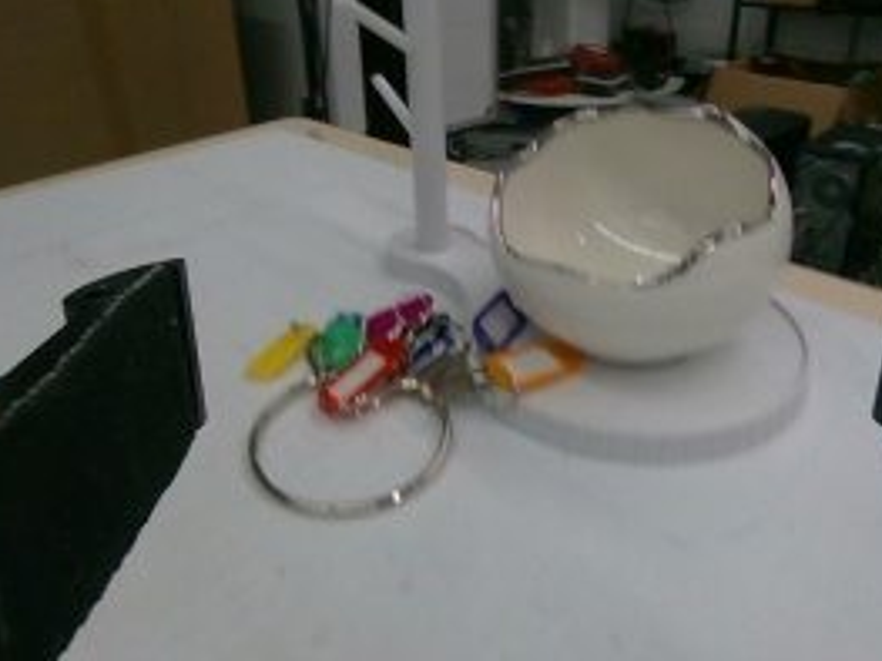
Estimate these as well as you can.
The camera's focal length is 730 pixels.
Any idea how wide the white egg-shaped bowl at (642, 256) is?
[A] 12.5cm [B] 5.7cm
A

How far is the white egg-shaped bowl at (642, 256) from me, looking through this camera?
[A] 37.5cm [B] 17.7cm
A

